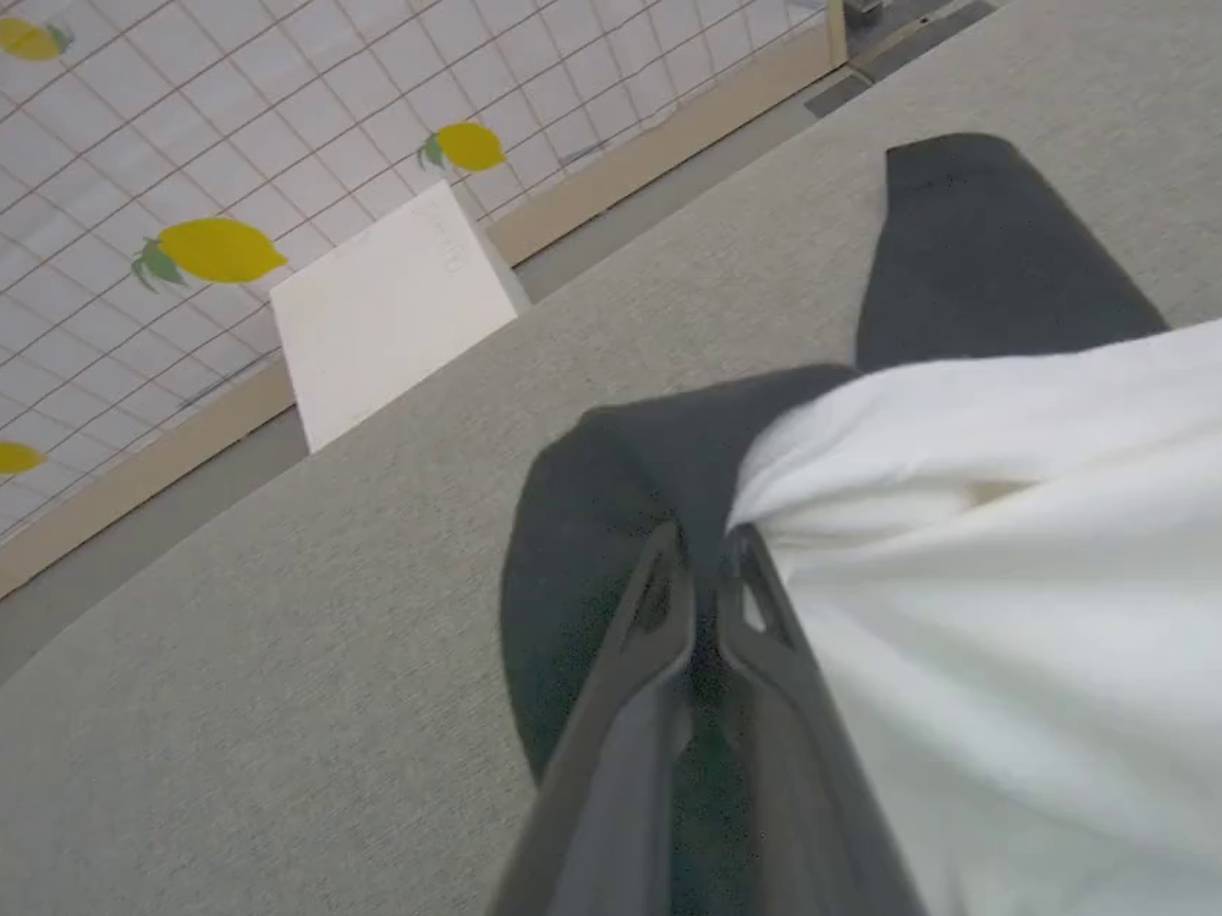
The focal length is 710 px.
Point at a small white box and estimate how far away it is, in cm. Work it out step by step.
Position in the image: (387, 307)
Opposite edges: (289, 373), (487, 241)
Apparent size = √((487 − 289)² + (373 − 241)²) = 238 px
Actual size ≈ 23.3 cm
Distance = focal length × actual size / apparent size = 710 × 23.3 / 238 = 69.5 cm
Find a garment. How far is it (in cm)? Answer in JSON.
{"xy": [983, 185], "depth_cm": 26.0}
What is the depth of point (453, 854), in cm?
21.6
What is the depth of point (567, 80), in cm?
72.6
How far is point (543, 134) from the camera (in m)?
0.76
